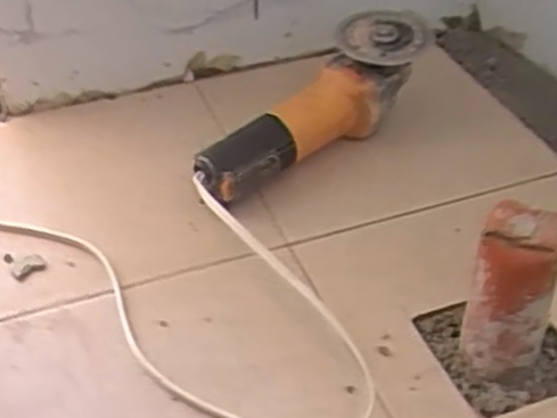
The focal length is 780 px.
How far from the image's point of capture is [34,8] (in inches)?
30.35

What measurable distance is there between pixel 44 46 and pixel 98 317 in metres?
0.31

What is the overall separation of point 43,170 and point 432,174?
0.38 metres

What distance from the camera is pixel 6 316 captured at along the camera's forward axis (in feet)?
2.04

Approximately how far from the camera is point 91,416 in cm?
55.2

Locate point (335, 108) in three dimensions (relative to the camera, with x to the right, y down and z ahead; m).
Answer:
(0.053, -0.093, 0.731)

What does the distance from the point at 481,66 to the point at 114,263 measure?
492 mm

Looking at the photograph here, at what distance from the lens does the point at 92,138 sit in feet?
2.69

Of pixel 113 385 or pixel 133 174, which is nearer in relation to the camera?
pixel 113 385

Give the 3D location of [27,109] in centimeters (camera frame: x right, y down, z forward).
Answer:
(-27.3, -10.8, 84.4)

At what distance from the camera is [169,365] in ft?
1.93

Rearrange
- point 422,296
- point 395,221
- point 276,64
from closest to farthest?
point 422,296 < point 395,221 < point 276,64

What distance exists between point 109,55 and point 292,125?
0.742 ft

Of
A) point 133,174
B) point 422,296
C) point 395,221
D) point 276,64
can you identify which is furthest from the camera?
point 276,64

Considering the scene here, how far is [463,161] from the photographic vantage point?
76.2cm

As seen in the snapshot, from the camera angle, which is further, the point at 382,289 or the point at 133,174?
the point at 133,174

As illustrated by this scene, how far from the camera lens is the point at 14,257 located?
67.0 cm

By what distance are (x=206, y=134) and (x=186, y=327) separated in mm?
261

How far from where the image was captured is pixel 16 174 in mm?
768

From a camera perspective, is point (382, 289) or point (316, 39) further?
point (316, 39)

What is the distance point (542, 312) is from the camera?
0.54 metres

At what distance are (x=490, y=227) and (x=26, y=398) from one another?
0.35 m

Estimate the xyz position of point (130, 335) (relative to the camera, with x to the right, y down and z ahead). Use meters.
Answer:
(-0.116, 0.099, 0.611)
